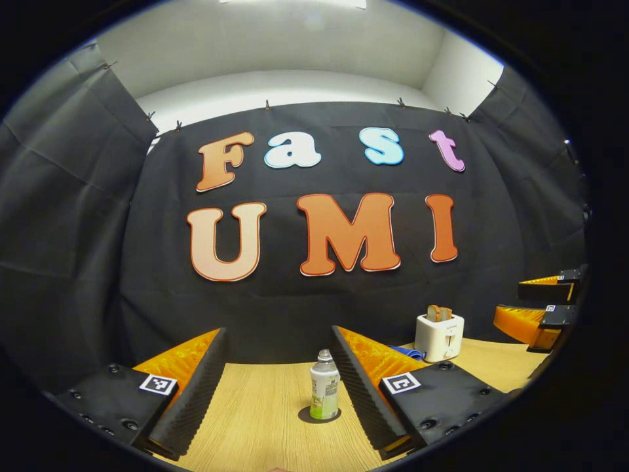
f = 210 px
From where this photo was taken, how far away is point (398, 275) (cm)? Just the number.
72.9
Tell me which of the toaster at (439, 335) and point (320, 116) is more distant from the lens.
point (320, 116)
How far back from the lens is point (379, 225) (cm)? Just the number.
76.2
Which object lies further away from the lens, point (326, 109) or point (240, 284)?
point (326, 109)
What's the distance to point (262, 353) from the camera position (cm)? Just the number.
64.5
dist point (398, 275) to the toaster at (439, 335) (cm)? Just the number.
30.5
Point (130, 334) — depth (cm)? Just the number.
49.5
